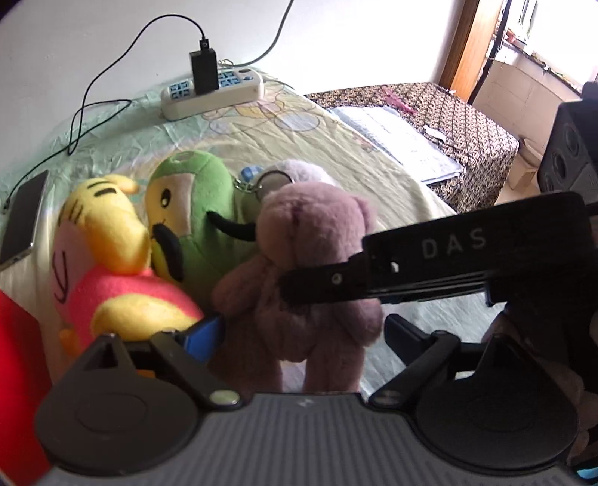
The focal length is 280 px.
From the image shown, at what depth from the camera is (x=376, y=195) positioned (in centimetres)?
29.9

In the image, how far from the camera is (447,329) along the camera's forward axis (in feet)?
0.686

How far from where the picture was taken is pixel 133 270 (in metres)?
0.131

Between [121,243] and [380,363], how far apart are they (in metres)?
0.191

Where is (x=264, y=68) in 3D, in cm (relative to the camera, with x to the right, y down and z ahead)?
(-10.7, -44.2, 58.6)

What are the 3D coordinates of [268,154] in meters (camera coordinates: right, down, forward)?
(-0.048, -0.110, 0.325)

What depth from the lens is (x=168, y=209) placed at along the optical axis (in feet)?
0.542

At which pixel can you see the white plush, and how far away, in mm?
[299,170], 198 mm

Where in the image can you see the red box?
(19, 374)

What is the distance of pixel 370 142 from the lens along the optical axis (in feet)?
1.197

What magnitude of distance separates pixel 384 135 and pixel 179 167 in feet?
1.767

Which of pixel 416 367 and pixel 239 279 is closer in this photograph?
pixel 416 367

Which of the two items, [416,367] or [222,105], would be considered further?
[222,105]

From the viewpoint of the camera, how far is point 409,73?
897mm

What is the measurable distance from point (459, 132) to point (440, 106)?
0.180 meters

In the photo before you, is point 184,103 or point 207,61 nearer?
point 207,61

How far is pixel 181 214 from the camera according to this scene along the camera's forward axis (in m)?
0.162

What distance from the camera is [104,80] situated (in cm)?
36.1

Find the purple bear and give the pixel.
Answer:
(310, 262)

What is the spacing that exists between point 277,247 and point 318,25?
720 mm
